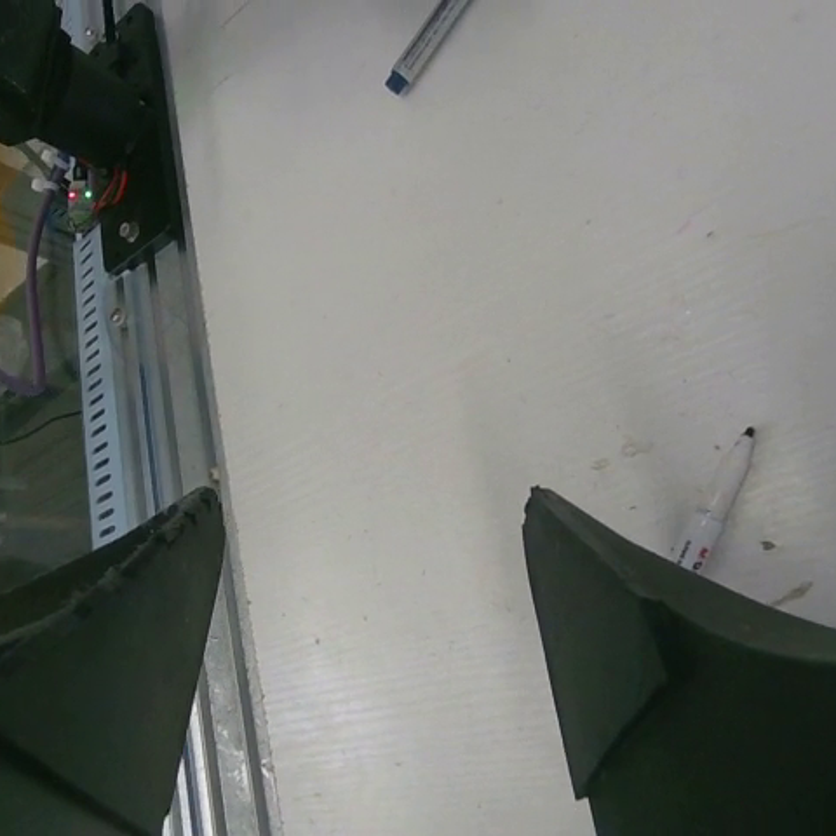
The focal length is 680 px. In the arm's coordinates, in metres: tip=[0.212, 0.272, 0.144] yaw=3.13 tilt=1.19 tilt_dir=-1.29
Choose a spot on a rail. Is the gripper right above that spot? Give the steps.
Rail: at (107, 438)
Spot straight below the gripper: (575, 530)
Offset right in the picture ≈ -0.300 m
Offset up in the picture ≈ 0.067 m
Picture right, in the arm's axes = (cos(yaw), sin(yaw)) = (cos(3.13), sin(3.13)) = (-1.000, 0.012)
Picture up, in the arm's axes = (-sin(yaw), cos(yaw)) = (-0.012, -1.000)
Move = offset right × picture right + offset up × picture up = -0.300 × (-1.000, 0.012) + 0.067 × (-0.012, -1.000) = (0.299, -0.071) m
New position = tip + move = (0.212, 0.272) + (0.299, -0.071) = (0.511, 0.201) m
Length of the move = √(0.299² + (-0.071)²) = 0.307 m
Lined up (within 0.02 m)? 0.307 ≥ 0.02, so no
